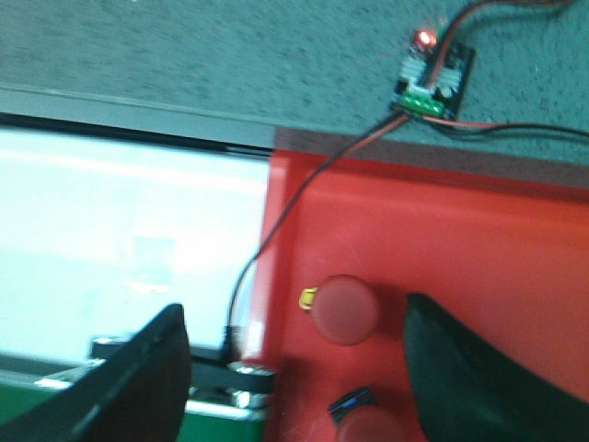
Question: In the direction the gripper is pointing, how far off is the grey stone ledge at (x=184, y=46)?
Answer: 17.7 cm more.

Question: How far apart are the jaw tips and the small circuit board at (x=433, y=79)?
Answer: The fingertips are 16.9 cm from the small circuit board at (x=433, y=79).

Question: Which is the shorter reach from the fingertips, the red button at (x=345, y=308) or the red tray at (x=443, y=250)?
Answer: Pretty sure it's the red button.

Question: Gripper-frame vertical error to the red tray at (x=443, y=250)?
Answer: In the end effector's frame, the vertical correction needed to align with the red tray at (x=443, y=250) is 6.8 cm down.

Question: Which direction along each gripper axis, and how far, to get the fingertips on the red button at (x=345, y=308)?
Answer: In the end effector's frame, the offset from the fingertips to the red button at (x=345, y=308) is 2.5 cm right, 6.4 cm down and 11.1 cm forward.

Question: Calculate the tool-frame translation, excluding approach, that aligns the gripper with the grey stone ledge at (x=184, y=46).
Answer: The in-plane displacement from the gripper axis to the grey stone ledge at (x=184, y=46) amounts to 6.5 cm left and 6.7 cm up.

